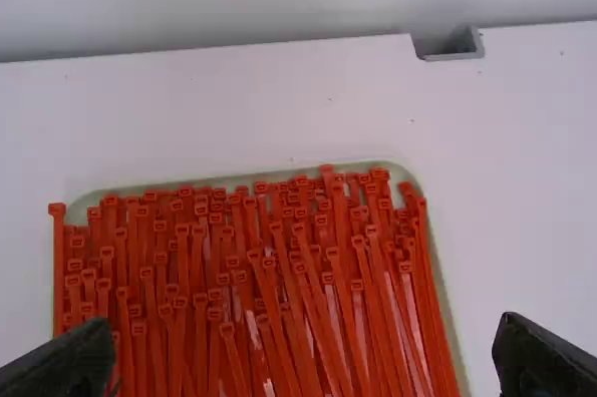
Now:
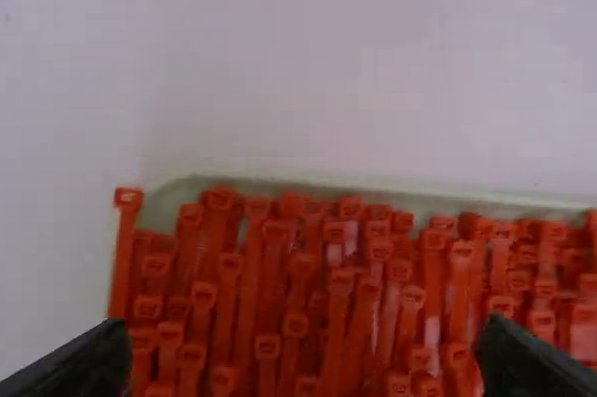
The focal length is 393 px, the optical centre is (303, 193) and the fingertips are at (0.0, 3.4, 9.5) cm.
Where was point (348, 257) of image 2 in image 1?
[187, 218]
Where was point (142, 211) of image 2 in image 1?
[66, 215]
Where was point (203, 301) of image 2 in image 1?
[107, 256]
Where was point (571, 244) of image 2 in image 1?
[317, 187]
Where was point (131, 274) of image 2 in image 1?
[64, 249]
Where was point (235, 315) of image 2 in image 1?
[127, 261]
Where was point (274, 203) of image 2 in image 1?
[141, 197]
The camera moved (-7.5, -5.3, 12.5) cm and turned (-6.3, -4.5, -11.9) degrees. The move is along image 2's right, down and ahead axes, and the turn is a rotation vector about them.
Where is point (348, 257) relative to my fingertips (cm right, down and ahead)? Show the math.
Match in image 1: (187, 218)
Lens distortion: small
Corrected for the turn = (187, 218) rotated by (6.3, 4.5, 11.9) degrees = (221, 154)
Parallax in x = 221 − 348 = -127 px
Pixels from centre = 221 − 303 = -82 px
Depth = (focal length × move right − pixels from centre × move ahead) / parallax = (393 × (-7.5) − (-82) × 12.5) / (-127) = (-2947.5 − (-1025)) / (-127) = -1922.5 / (-127) = 15.1 cm
Right of the camera = (x − centre x) × depth / focal length = (348 − 303) × 15.1 / 393 = 1.7 cm
Down from the camera = (y − centre y) × depth / focal length = (257 − 193) × 15.1 / 393 = 2.5 cm
From the fingertips = (right, down, depth) − fingertips = (1.7, 2.5, 15.1) − (0.0, 3.4, 9.5) = (1.7, -0.9, 5.6) cm
Between the fingers? no
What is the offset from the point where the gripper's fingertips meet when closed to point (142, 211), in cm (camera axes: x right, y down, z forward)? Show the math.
Match in image 1: (66, 215)
Lens distortion: small
Corrected for the turn = (66, 215) rotated by (6.3, 4.5, 11.9) degrees = (110, 128)
Parallax in y = 128 − 211 = -83 px
Pixels from centre = 128 − 193 = -65 px
Depth = (focal length × move down − pixels from centre × move ahead) / parallax = (393 × (-5.3) − (-65) × 12.5) / (-83) = (-2082.9 − (-812.5)) / (-83) = -1270.4 / (-83) = 15.3 cm
Right of the camera = (x − centre x) × depth / focal length = (142 − 303) × 15.3 / 393 = -6.3 cm
Down from the camera = (y − centre y) × depth / focal length = (211 − 193) × 15.3 / 393 = 0.7 cm
From the fingertips = (right, down, depth) − fingertips = (-6.3, 0.7, 15.3) − (0.0, 3.4, 9.5) = (-6.3, -2.7, 5.8) cm
Between the fingers? no
